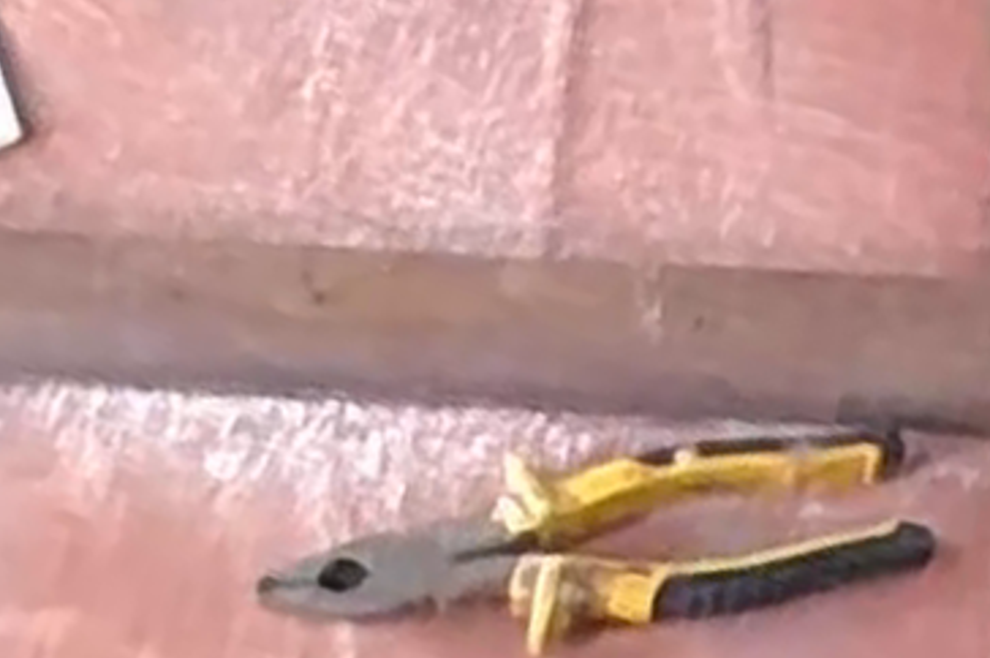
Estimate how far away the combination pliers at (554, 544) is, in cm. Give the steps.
Opposite edges: (257, 592), (910, 458)
True size parallel to the image plane ≈ 21.1 cm
Apparent size = √((910 - 257)² + (592 - 458)²) = 667 px
Focal length ≈ 2110 px
Depth = focal length × true size / apparent size = 2110 × 21.1 / 667 = 66.7 cm
